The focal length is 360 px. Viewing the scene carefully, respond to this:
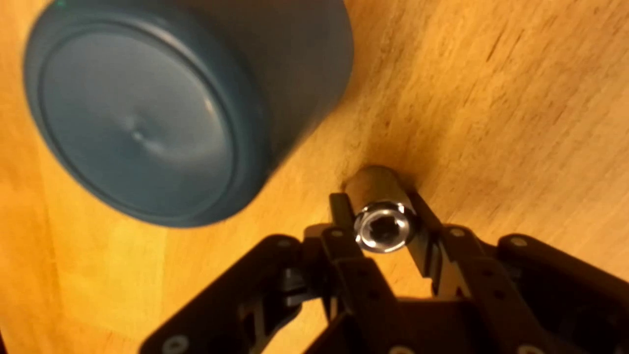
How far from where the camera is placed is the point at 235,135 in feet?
0.236

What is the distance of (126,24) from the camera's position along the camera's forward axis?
6.5cm

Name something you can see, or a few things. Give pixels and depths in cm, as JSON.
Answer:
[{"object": "darker blue-grey cup", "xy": [137, 132], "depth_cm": 7.6}]

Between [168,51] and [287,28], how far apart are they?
33 millimetres

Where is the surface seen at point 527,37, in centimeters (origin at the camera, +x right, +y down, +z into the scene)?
(7.4, -4.9, 12.6)

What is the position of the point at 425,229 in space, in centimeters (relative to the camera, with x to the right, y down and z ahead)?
(4.3, 2.0, 14.1)

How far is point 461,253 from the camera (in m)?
0.113

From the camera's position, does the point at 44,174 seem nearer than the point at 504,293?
No

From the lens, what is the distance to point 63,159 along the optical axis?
84 millimetres

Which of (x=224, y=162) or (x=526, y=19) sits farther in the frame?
(x=526, y=19)

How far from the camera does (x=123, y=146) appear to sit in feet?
0.258

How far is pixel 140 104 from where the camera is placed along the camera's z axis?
7.2 cm

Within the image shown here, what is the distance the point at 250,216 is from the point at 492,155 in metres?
0.121

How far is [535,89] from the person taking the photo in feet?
0.441

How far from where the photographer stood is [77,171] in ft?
0.280

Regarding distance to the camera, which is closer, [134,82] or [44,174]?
[134,82]

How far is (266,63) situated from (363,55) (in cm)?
7.4

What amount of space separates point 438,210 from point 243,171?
4.69 inches
